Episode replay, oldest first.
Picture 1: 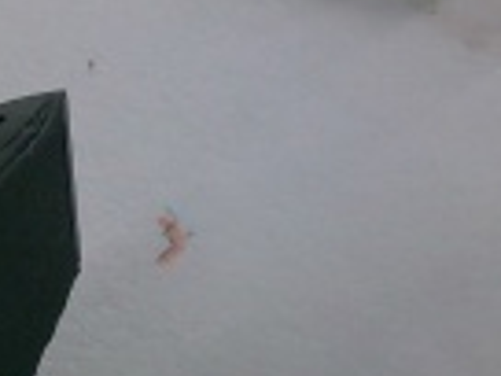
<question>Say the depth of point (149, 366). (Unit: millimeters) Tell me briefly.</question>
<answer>Roughly 161 millimetres.</answer>
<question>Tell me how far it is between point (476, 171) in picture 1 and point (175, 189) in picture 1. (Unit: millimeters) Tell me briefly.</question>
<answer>They're about 69 millimetres apart.</answer>
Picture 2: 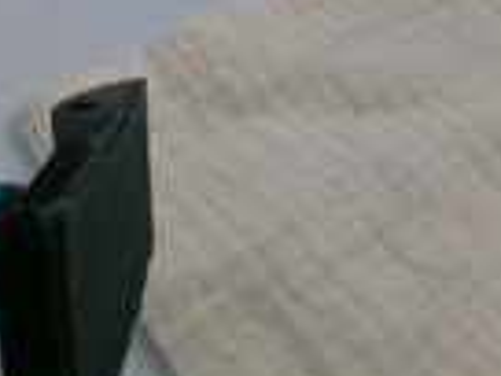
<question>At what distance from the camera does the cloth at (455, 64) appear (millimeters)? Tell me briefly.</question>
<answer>232 millimetres.</answer>
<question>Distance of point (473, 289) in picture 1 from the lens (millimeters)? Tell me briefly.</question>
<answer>That's 167 millimetres.</answer>
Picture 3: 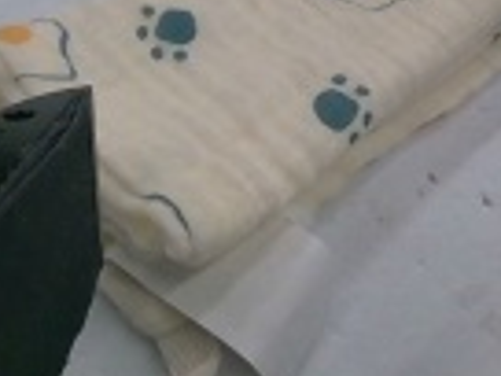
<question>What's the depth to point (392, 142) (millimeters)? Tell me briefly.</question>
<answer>About 197 millimetres from the camera.</answer>
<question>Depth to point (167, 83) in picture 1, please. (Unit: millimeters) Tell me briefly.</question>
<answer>Maybe 198 millimetres.</answer>
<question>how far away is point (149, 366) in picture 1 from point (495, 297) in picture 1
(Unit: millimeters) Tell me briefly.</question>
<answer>Roughly 71 millimetres in a straight line.</answer>
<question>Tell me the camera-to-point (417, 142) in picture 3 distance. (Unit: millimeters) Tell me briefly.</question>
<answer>About 202 millimetres from the camera.</answer>
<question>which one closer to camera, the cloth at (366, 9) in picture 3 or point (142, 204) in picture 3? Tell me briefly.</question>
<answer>It looks like point (142, 204) in picture 3 is nearer.</answer>
